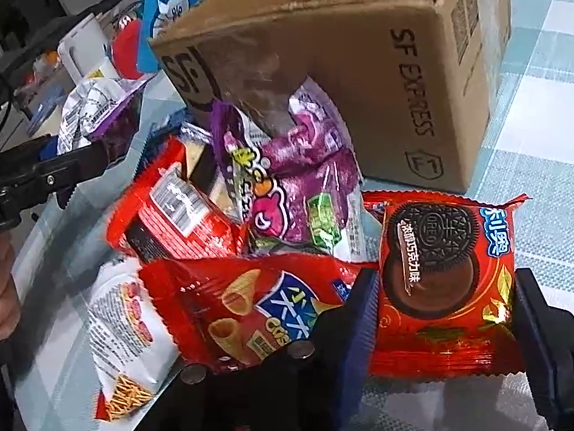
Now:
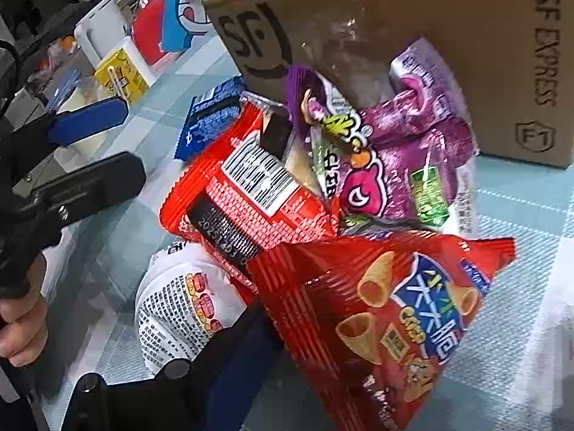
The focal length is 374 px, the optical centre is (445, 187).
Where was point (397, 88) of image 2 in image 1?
[295, 123]
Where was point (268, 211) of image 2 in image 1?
[184, 232]
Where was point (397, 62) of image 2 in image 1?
[294, 99]
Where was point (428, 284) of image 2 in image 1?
[292, 299]
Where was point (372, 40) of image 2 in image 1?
[276, 79]
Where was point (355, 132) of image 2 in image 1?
[256, 164]
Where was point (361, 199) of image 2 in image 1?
[264, 223]
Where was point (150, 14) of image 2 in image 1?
[127, 36]
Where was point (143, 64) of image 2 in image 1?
[119, 86]
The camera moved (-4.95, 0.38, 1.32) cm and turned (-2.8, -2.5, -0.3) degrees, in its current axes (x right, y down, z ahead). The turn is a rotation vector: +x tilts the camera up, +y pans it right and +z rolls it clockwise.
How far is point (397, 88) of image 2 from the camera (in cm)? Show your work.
Same point in image 1: (295, 123)
Lens distortion: too large to triangulate
Depth by eye ~ 17.7 cm
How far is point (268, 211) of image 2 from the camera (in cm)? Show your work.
Same point in image 1: (184, 232)
Lens distortion: too large to triangulate
Depth by eye ~ 14.7 cm
